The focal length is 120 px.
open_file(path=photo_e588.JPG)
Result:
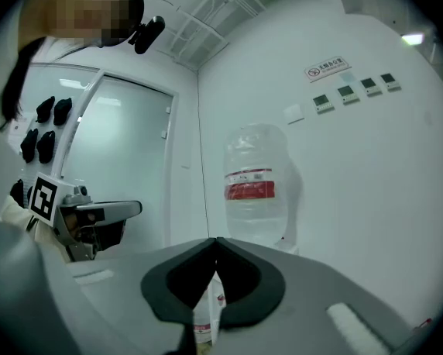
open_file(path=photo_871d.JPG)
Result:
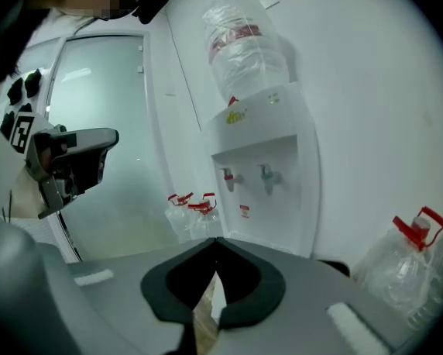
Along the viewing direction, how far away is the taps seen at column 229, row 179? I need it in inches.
around 12.4 inches

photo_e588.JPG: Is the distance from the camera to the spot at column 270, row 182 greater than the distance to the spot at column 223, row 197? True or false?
false

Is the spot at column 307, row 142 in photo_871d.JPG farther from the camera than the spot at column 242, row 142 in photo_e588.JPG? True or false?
false

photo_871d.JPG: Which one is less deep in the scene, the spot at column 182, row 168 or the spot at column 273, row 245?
the spot at column 273, row 245

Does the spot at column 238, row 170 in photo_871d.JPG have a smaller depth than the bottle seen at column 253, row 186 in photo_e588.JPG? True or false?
true

